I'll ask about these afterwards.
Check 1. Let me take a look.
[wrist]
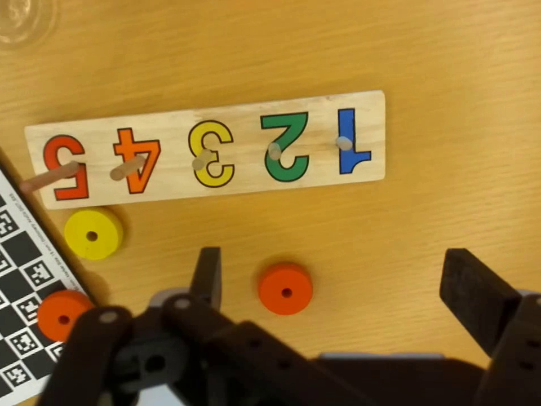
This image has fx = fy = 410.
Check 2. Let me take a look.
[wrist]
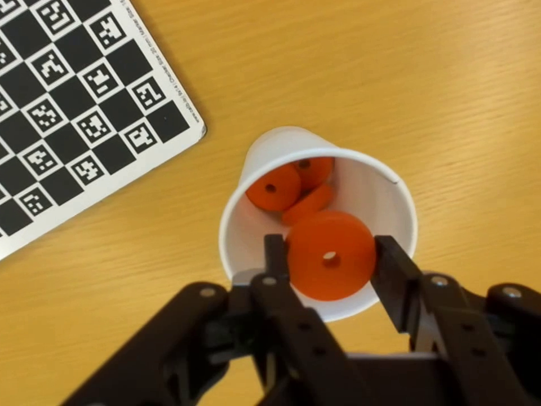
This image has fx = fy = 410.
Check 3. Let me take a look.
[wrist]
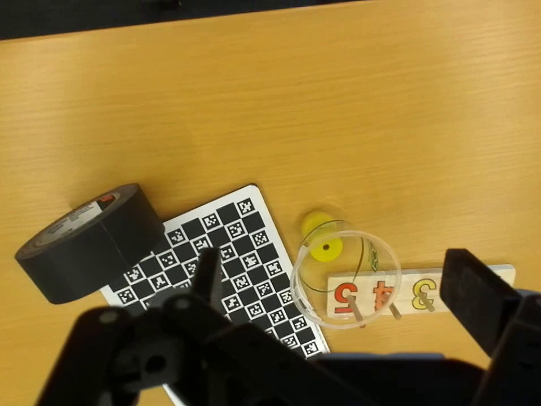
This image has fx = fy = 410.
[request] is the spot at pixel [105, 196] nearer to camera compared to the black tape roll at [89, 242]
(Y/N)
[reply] N
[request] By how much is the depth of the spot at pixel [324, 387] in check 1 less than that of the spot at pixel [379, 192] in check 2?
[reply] 13 cm
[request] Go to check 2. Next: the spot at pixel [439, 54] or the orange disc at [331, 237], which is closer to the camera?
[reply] the orange disc at [331, 237]
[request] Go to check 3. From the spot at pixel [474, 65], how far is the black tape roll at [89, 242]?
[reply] 38 cm
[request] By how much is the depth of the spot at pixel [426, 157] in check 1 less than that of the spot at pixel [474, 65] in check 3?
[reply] 14 cm
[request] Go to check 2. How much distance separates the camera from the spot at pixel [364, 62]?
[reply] 26 cm
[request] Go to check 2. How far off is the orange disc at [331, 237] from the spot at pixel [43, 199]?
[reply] 19 cm
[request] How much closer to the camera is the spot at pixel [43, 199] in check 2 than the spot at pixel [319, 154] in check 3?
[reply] 17 cm
